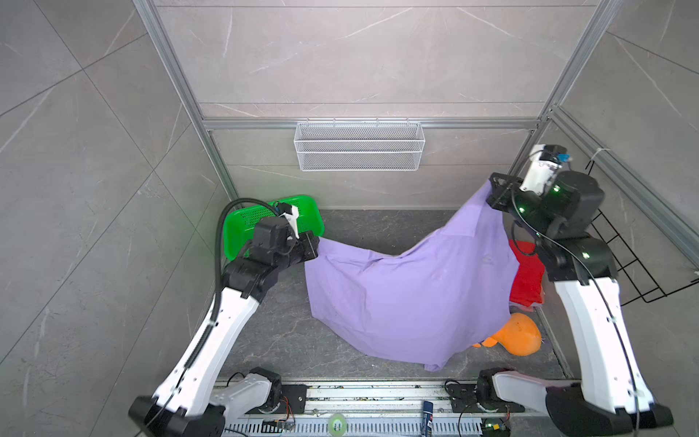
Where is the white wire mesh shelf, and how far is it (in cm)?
(313, 150), 89.7 cm
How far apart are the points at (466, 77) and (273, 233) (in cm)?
77.6
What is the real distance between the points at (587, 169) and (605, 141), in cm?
8.3
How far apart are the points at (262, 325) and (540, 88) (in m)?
1.206
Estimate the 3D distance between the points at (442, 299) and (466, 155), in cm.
61.8
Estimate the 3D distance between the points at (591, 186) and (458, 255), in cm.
32.9
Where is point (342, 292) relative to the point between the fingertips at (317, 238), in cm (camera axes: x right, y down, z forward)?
6.7, 15.1, 2.3
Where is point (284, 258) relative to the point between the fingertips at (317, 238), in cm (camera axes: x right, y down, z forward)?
-4.6, 3.7, -16.0
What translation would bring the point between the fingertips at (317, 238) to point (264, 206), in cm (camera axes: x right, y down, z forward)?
-9.4, -7.4, -14.1
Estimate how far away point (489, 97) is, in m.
0.884
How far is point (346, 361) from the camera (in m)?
0.821
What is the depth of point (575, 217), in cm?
40.7
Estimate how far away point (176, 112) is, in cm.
83.6
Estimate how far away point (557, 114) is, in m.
0.855
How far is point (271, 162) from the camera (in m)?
1.073
